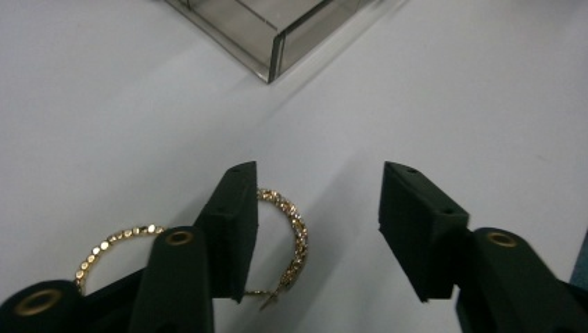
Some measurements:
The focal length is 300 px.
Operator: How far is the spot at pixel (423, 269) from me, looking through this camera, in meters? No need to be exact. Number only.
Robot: 0.07
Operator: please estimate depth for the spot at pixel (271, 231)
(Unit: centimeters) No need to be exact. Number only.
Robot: 13
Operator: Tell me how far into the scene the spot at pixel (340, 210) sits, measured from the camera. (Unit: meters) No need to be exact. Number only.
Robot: 0.13
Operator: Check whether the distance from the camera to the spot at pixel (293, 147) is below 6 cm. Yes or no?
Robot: no
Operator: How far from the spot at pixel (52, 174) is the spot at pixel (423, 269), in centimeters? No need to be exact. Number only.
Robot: 14
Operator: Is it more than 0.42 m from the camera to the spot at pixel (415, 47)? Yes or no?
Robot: no
